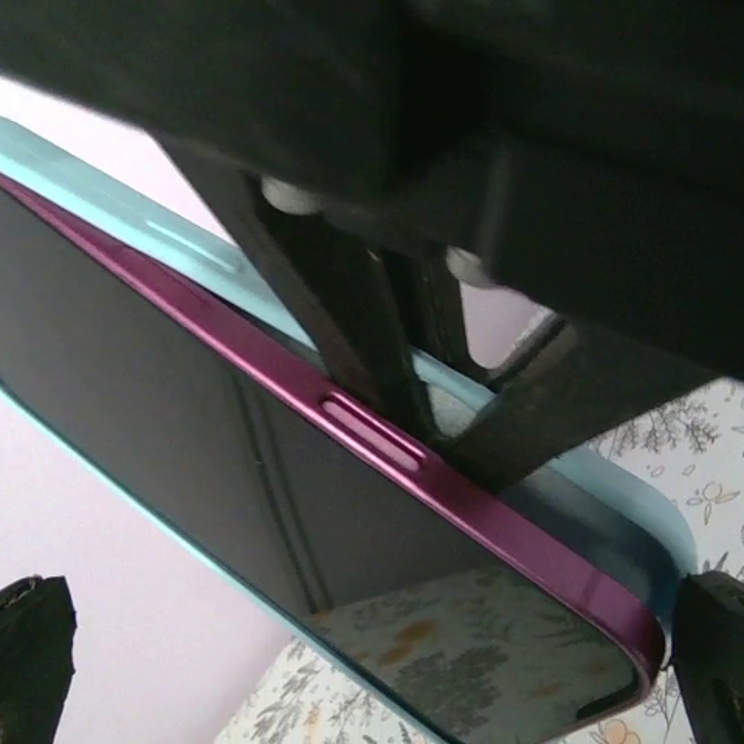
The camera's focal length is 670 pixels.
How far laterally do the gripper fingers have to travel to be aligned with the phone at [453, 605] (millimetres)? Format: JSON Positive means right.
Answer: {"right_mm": 14}
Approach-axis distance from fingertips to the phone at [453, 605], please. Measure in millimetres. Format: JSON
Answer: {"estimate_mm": 11}
